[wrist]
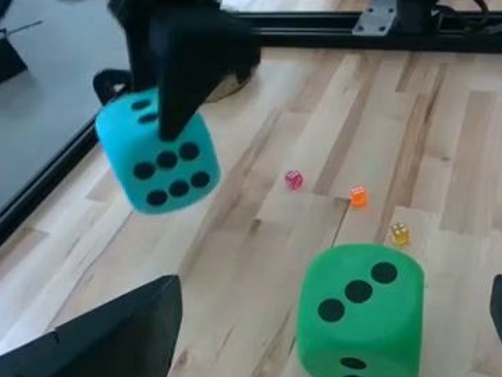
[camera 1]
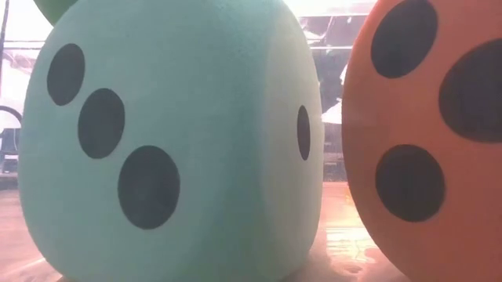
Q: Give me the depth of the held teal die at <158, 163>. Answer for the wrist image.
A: The held teal die at <158, 163> sits about 36.1 centimetres away.
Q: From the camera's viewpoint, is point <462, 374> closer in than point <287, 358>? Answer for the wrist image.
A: yes
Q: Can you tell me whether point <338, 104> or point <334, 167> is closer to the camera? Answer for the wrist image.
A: Point <334, 167> is the nearer one.
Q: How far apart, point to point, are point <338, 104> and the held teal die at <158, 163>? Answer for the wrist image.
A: Roughly 27.7 centimetres.
